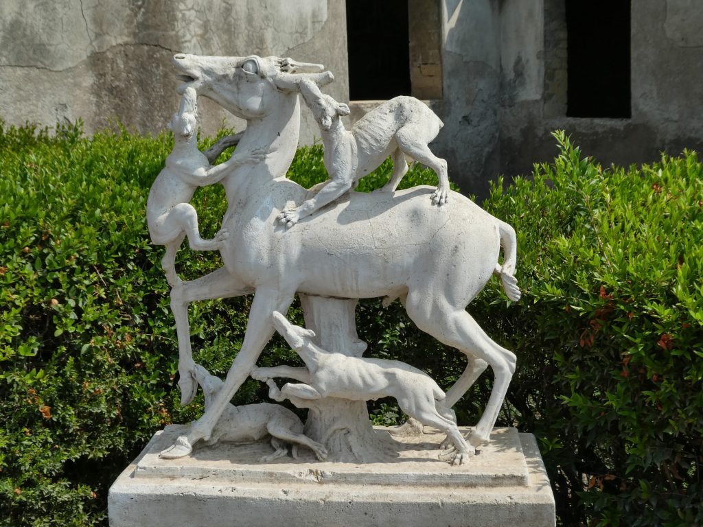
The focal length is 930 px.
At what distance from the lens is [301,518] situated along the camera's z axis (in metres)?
3.53

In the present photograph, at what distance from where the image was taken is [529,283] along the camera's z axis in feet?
13.7

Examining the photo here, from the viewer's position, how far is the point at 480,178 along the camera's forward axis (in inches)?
402

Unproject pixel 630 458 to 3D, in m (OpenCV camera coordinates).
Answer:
(1.14, 0.80, 3.78)

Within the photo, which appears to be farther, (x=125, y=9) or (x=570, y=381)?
(x=125, y=9)

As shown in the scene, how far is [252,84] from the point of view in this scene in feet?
12.0

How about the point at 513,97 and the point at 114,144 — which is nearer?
the point at 114,144

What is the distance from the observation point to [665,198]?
15.0ft

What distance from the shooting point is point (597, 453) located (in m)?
4.57

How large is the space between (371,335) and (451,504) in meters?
1.61

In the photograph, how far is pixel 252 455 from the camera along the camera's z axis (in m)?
3.78

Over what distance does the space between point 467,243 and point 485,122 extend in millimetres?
6852

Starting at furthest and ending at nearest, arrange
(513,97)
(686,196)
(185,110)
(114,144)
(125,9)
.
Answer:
(513,97)
(125,9)
(114,144)
(686,196)
(185,110)

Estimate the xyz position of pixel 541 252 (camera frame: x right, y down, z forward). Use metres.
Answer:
(0.88, -0.05, 4.32)

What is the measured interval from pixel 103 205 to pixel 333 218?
4.62 ft

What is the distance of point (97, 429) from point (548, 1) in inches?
267

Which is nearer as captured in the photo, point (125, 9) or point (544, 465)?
point (544, 465)

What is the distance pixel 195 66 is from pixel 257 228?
0.68m

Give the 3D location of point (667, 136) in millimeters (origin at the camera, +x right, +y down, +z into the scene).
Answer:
(2912, -1173, 8539)

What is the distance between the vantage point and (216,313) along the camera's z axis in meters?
4.97

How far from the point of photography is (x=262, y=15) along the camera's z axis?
26.7ft

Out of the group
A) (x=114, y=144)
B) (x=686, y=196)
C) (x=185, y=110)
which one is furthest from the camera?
(x=114, y=144)

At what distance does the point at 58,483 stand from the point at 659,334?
2.85 m
